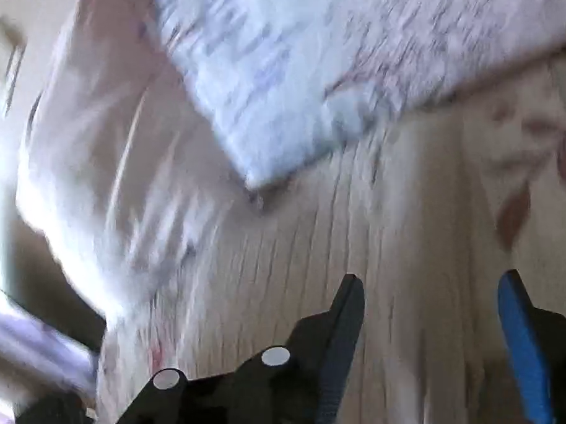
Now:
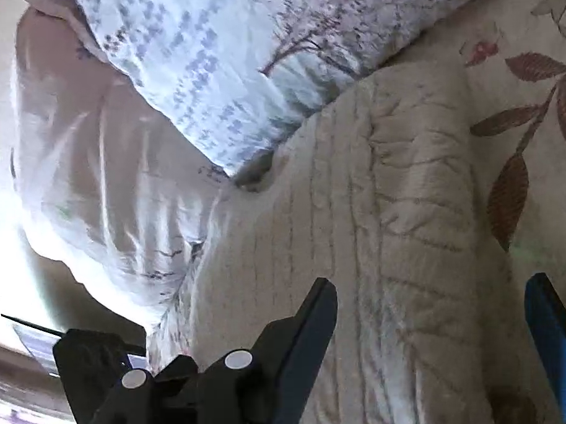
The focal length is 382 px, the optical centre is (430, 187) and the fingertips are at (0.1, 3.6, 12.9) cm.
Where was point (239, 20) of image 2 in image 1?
[316, 45]
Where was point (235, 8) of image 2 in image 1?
[316, 35]
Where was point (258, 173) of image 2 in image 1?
[279, 187]
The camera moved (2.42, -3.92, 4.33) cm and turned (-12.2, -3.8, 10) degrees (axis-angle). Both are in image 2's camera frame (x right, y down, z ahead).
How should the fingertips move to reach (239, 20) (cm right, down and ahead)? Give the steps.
Same point in image 1: (316, 45)
Lens distortion: too large to triangulate
Depth: about 18.4 cm
Right of the camera: about -11.0 cm
Down from the camera: about -9.6 cm
From the fingertips = (right, down, depth) - fingertips = (-11.0, -9.6, 18.4) - (0.1, 3.6, 12.9) = (-11.1, -13.2, 5.5) cm
Between the fingers? no
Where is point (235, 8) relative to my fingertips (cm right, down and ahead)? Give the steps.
Same point in image 1: (316, 35)
Lens distortion: too large to triangulate
Depth: about 17.9 cm
Right of the camera: about -11.1 cm
Down from the camera: about -10.1 cm
From the fingertips = (right, down, depth) - fingertips = (-11.1, -10.1, 17.9) - (0.1, 3.6, 12.9) = (-11.2, -13.7, 5.0) cm
Between the fingers? no
